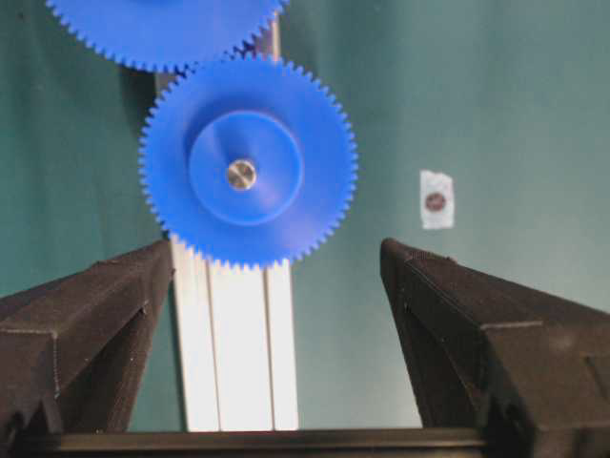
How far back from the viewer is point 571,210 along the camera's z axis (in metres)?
0.34

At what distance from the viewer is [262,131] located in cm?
26.7

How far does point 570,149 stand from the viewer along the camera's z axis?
0.33 meters

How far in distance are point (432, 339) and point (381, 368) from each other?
0.23 metres

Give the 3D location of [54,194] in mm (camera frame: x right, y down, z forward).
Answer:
(-135, -17, 341)

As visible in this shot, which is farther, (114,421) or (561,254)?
(561,254)

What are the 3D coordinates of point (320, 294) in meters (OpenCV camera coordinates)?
(0.015, 0.040, 0.349)

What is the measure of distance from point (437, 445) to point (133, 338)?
7.9 cm

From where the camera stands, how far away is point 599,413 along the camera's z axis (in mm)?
79

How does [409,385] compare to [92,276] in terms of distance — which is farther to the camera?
[409,385]

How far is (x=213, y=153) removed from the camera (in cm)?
26.9

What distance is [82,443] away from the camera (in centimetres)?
9.1

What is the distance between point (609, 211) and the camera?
0.34 metres

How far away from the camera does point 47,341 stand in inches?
3.83

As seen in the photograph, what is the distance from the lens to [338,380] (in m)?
0.36

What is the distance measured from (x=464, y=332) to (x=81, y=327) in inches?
2.67

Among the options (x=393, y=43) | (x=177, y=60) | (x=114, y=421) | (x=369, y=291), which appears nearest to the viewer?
(x=114, y=421)

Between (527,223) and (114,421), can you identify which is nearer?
(114,421)

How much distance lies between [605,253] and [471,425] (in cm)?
26.2

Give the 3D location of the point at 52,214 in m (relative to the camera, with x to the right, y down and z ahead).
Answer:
(-0.137, -0.006, 0.344)

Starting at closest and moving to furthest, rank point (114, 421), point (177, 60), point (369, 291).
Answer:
point (114, 421) < point (177, 60) < point (369, 291)

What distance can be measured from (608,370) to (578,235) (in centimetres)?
27.6

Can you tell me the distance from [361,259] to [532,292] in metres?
0.23
